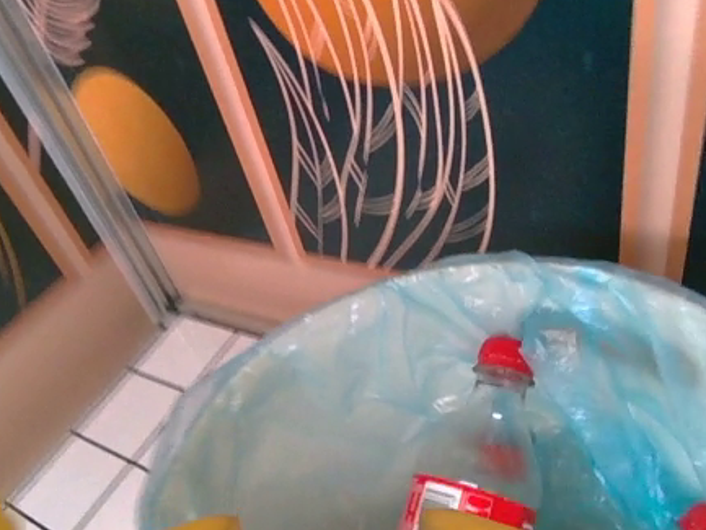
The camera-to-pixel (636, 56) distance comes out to 15.3 inches.
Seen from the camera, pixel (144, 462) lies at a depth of 26.0 inches.
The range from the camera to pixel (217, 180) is 26.5 inches.
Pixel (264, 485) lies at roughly 12.6 inches from the camera.
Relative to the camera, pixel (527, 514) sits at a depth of 11.8 inches.
